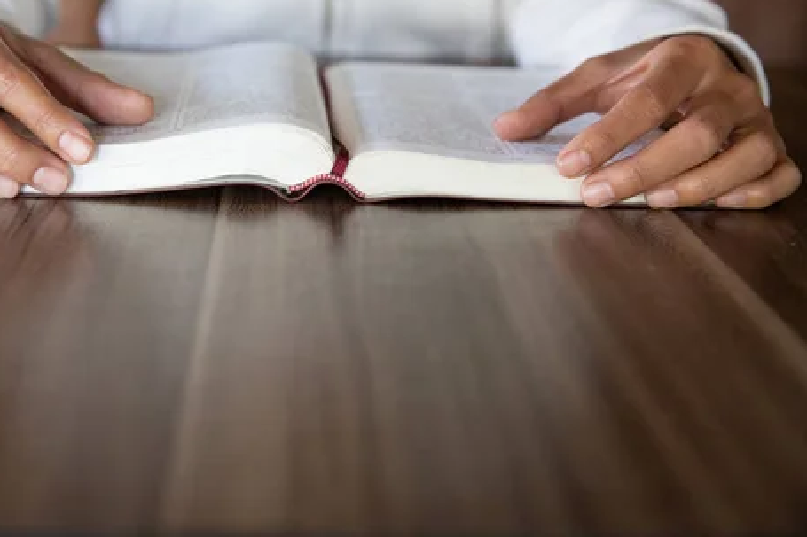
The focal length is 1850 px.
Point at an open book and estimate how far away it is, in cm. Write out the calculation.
Position in the image: (320, 130)
Endpoints: (91, 130), (634, 151)
Apparent size = √((634 − 91)² + (151 − 130)²) = 543 px
Physical size ≈ 25.0 cm
Depth = focal length × physical size ÷ apparent size = 1850 × 25.0 ÷ 543 = 85.2 cm
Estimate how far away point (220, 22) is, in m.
1.189
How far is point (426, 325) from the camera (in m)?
0.721
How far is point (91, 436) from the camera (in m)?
0.646
